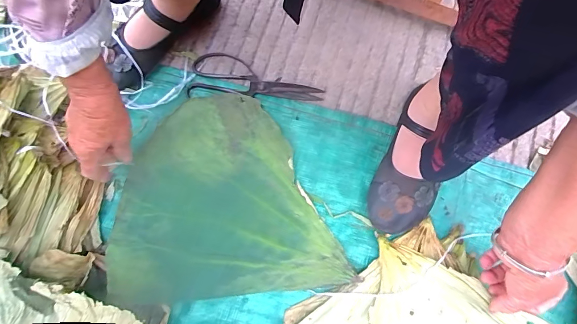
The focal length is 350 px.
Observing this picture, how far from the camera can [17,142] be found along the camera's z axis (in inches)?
17.17

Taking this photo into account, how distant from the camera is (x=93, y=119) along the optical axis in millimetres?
379

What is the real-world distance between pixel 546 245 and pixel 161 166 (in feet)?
1.522

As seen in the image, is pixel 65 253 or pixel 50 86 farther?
pixel 50 86

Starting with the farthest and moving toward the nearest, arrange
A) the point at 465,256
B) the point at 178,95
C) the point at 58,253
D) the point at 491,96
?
1. the point at 178,95
2. the point at 465,256
3. the point at 58,253
4. the point at 491,96

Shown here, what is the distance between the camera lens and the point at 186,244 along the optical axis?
465 mm

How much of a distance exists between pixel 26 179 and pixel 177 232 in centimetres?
19.5

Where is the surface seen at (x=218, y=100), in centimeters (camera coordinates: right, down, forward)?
(-10.6, -9.2, 52.3)

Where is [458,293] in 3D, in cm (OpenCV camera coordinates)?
(21.1, 16.3, 43.0)

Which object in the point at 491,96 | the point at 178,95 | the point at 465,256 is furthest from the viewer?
the point at 178,95

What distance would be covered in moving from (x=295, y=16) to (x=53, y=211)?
0.403 m

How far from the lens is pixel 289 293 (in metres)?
0.465

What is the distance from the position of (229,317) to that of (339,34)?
457 mm

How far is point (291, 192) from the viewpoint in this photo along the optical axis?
49.5cm

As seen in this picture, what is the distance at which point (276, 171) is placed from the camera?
1.646 ft

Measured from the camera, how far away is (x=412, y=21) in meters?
0.572

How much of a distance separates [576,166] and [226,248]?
1.287 ft

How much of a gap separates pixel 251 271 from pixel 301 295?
0.243 ft

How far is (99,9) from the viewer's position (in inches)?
13.70

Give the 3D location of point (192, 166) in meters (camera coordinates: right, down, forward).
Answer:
(-0.139, 0.007, 0.501)

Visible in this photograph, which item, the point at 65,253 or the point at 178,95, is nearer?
the point at 65,253

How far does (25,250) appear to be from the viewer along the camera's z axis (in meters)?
0.440

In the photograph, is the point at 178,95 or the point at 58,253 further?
the point at 178,95
